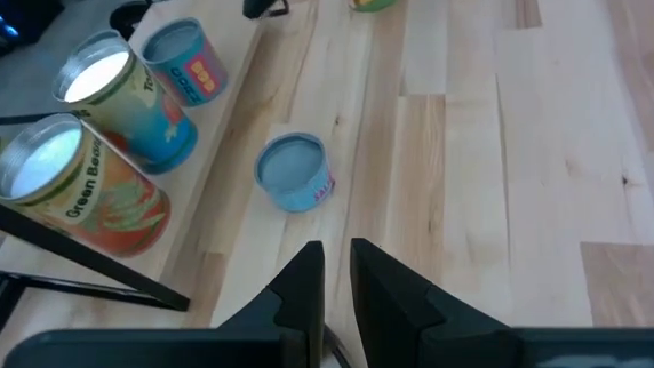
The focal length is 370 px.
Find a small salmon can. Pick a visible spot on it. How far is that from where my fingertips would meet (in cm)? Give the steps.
Where the fingertips would meet: pixel (335, 256), depth ≈ 11.0 cm
Small salmon can: pixel (293, 175), depth ≈ 32.6 cm
Forward = object depth − fingertip depth = 32.6 − 11.0 = 21.6 cm
Right of the fingertips ≈ -1.7 cm
Down from the fingertips ≈ -3.3 cm
Total distance = √(forward² + right² + down²) = √(21.6² + (-1.7)² + (-3.3)²) = 21.9 cm
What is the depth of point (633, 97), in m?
0.298
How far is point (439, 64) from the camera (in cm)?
37.7
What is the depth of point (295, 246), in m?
0.317
